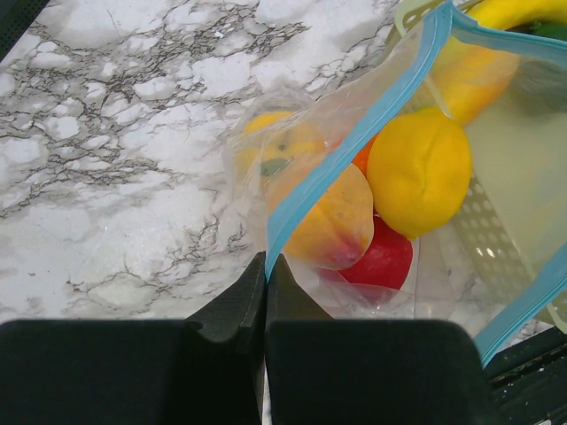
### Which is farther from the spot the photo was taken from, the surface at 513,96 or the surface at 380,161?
the surface at 513,96

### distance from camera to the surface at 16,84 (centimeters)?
32.5 cm

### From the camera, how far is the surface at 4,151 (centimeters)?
32.0 cm

